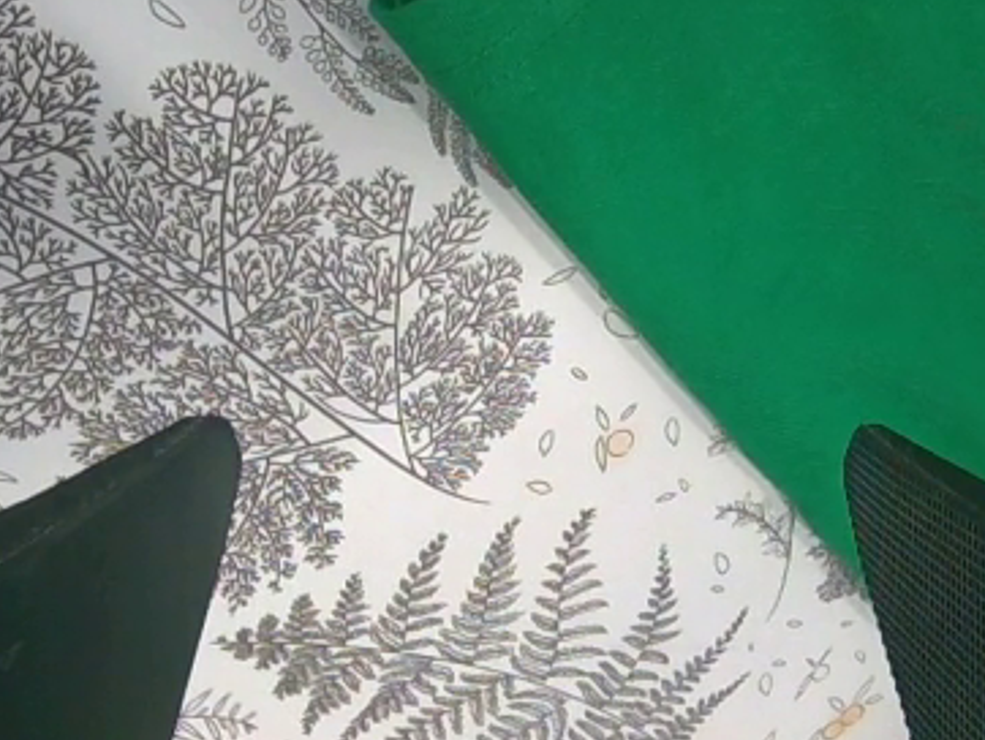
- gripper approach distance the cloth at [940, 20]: 110 millimeters
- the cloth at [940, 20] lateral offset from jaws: 85 millimeters right
